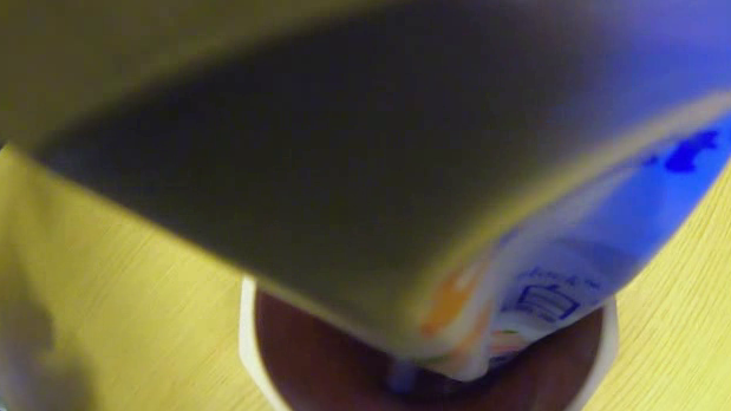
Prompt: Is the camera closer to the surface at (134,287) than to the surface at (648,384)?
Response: no

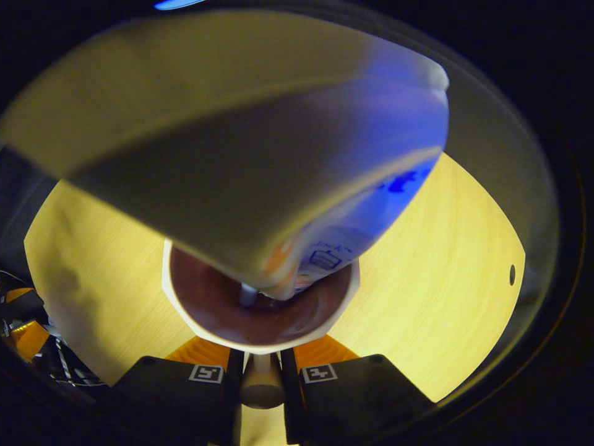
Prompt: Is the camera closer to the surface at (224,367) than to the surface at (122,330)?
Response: yes

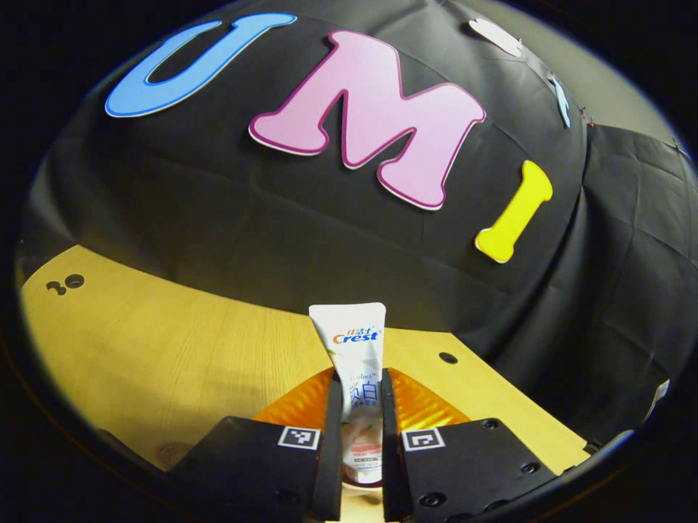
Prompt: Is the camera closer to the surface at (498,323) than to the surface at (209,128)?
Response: no

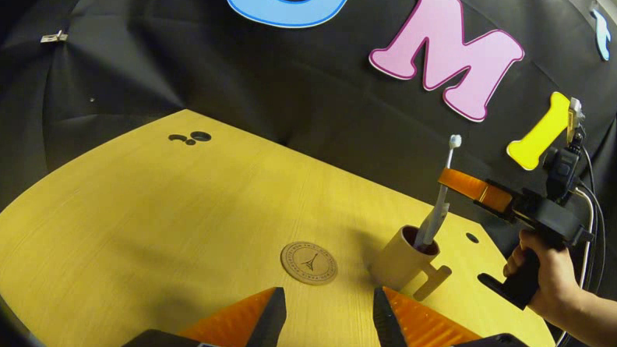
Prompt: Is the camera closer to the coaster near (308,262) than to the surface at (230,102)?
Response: yes

